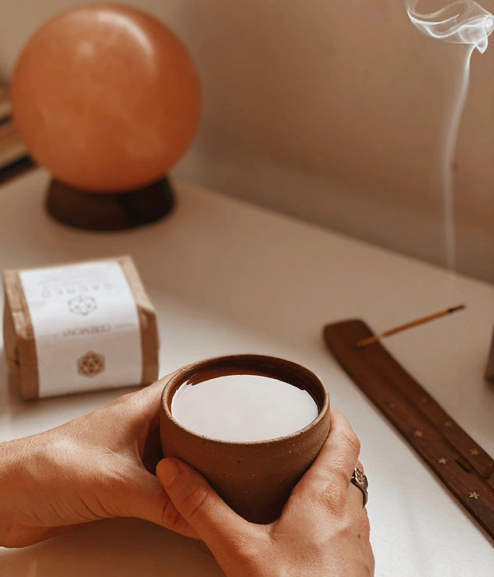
**Longest side of the cup rim — how long in metres?**
0.087 meters.

**Say the depth of the incense stick. Report lengths in metres.**
0.794 meters.

**The salt lamp width in metres?**
0.175 meters.

**what depth is the cup rim at
Report lengths in metres.**
0.629 meters.

